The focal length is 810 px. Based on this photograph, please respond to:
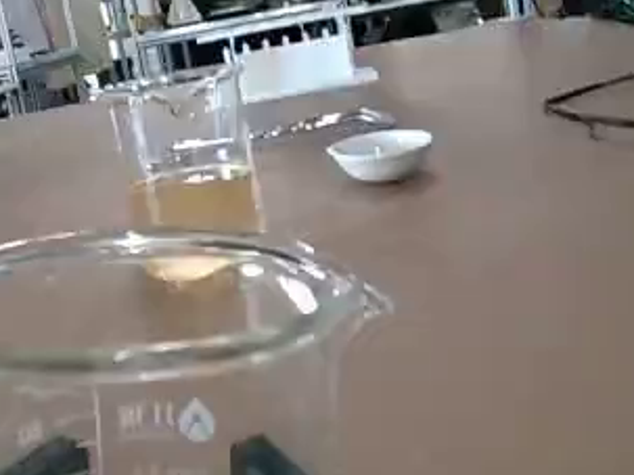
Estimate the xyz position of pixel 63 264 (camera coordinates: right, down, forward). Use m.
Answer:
(-0.049, 0.005, 0.154)

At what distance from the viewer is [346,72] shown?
1.060m

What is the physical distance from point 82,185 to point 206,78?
34.0 centimetres

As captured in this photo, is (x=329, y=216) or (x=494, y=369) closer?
(x=494, y=369)

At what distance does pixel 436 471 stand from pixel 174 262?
11.1 cm

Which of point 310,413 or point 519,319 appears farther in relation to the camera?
point 519,319

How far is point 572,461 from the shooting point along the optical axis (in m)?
0.230

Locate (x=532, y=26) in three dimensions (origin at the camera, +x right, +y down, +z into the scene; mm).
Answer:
(353, -351, 1359)

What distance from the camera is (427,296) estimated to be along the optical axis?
35.1 centimetres

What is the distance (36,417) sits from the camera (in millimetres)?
108

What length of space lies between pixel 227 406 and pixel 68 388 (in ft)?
0.072

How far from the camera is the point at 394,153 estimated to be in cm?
51.3

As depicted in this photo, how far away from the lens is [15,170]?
85.8cm

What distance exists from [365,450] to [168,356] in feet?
0.476

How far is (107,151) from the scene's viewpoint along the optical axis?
878 mm

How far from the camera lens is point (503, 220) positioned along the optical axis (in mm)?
429

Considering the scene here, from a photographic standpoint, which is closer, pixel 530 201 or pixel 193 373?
pixel 193 373

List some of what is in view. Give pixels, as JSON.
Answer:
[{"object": "empty glass beaker", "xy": [141, 400]}]
